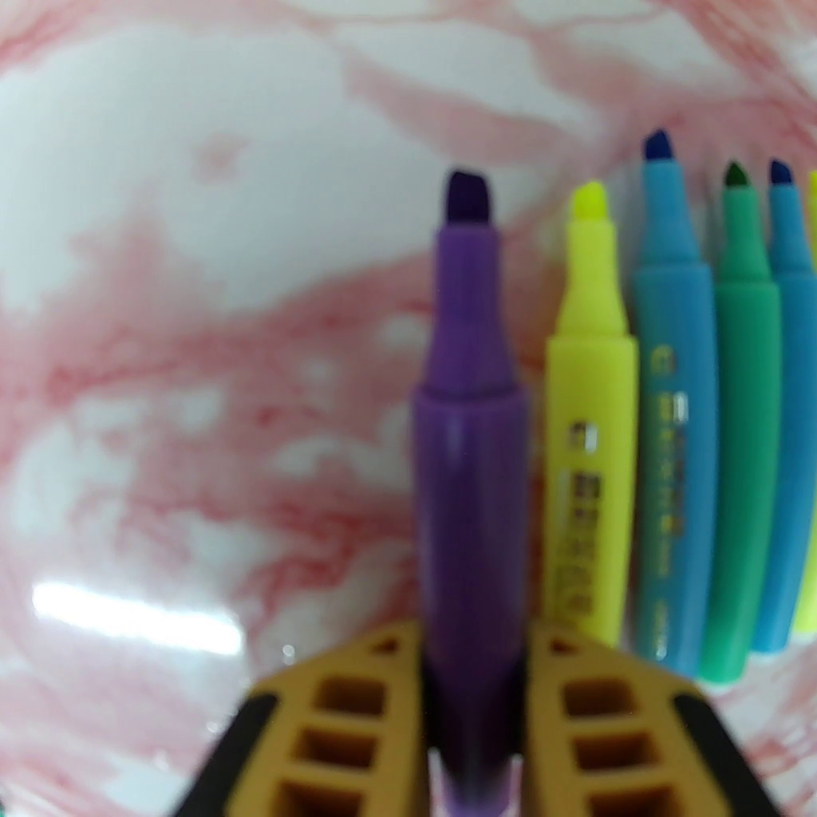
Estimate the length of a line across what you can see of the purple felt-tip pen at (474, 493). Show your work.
Actual size ≈ 1.3 cm
Edges: (415, 493), (527, 493)
Size in the image = 527 − 415 = 112 px
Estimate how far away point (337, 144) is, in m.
0.080
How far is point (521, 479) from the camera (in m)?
0.061
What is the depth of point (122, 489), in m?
0.076
